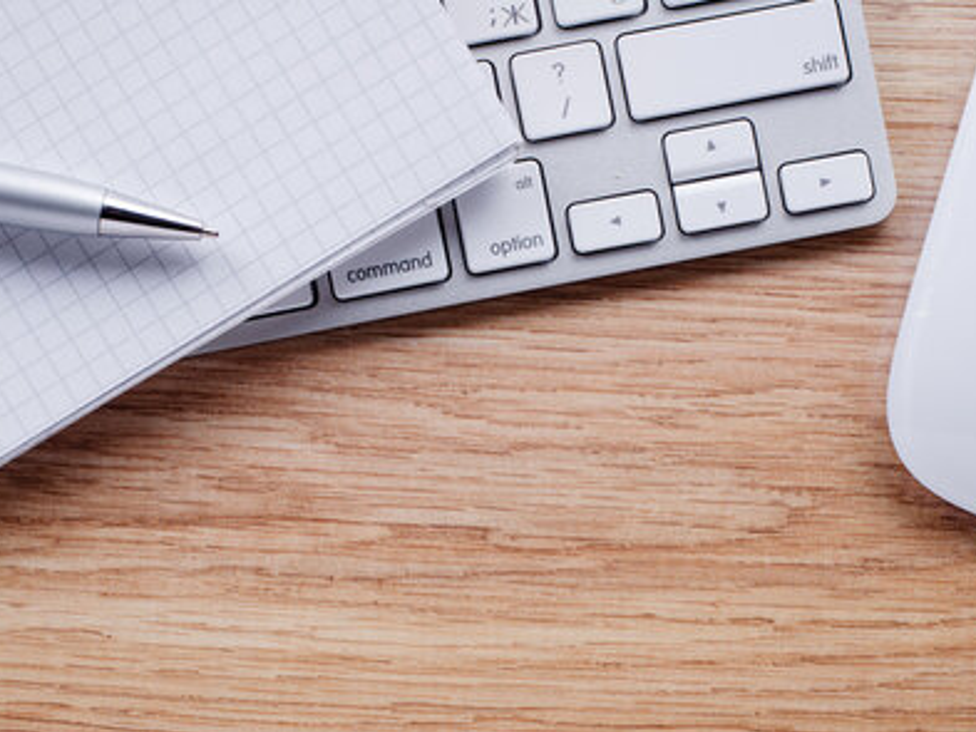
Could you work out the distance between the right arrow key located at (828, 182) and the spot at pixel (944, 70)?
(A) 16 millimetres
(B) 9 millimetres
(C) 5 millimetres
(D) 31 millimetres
(D) 31 millimetres
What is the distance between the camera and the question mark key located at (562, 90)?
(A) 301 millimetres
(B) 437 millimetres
(A) 301 millimetres
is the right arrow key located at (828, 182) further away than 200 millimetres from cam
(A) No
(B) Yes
(B) Yes
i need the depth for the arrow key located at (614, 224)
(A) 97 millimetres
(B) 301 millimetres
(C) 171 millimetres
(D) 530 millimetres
(B) 301 millimetres
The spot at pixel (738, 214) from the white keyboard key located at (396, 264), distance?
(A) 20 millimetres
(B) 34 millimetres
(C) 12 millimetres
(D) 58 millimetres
(D) 58 millimetres
